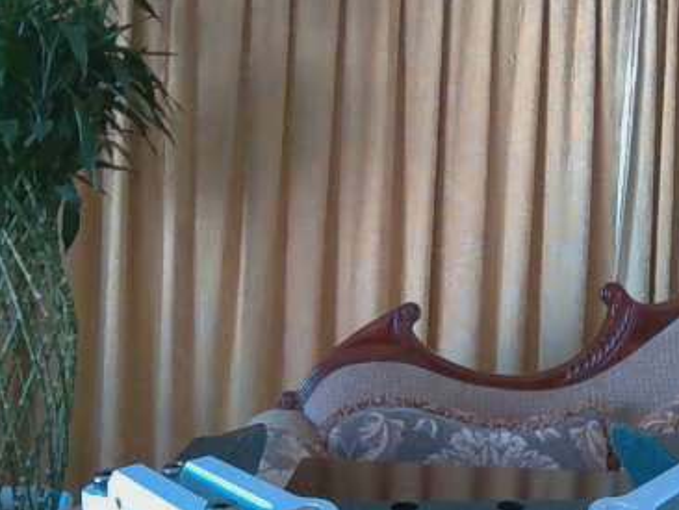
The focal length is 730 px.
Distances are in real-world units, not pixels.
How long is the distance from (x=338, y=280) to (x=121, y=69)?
101.4cm

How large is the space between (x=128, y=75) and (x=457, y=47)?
111.2 centimetres

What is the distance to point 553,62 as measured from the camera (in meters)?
2.46

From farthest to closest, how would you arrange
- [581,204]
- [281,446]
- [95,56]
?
[581,204] > [95,56] > [281,446]

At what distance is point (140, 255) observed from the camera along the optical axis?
8.627 ft

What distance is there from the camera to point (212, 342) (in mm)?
2621

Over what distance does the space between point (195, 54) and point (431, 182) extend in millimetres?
931

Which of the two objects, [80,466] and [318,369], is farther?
[80,466]

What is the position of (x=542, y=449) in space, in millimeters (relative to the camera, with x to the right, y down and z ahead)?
(484, 465, 1696)

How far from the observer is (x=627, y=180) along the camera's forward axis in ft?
7.97

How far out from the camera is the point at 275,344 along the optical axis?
2.61 meters

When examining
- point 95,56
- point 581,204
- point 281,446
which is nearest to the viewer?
point 281,446

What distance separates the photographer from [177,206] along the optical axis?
102.73 inches

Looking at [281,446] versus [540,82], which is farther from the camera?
[540,82]

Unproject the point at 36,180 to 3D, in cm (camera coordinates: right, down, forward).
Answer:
(-76.7, -18.8, 192.9)

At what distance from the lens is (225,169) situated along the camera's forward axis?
2597mm

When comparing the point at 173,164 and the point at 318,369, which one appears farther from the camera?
the point at 173,164

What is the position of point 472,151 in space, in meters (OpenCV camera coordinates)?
(0.457, -0.356, 2.487)

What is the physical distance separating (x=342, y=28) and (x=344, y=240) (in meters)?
0.73

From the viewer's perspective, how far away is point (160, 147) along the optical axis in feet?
8.50

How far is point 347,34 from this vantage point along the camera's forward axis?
2.55 meters

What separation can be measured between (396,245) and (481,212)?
0.32 meters

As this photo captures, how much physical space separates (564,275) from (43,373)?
1.63m
